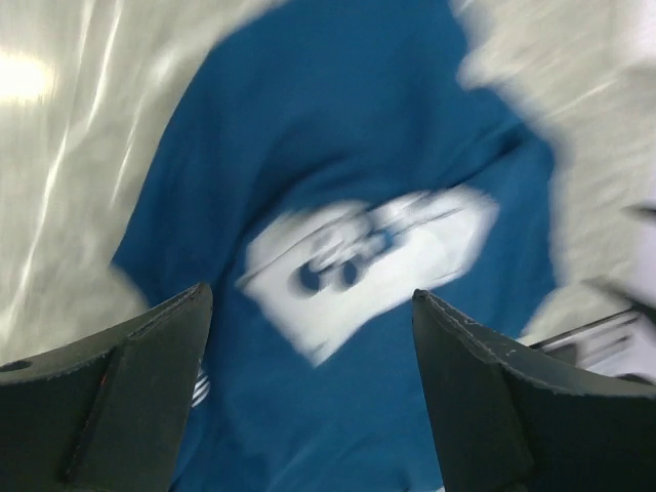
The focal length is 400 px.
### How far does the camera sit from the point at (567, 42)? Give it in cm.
43.7 cm

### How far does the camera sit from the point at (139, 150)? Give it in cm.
22.8 cm

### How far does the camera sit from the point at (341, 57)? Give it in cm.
27.5 cm

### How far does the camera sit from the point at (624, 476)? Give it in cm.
4.8 cm

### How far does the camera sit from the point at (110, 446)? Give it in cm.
8.1 cm

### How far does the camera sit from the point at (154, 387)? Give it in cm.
10.1 cm

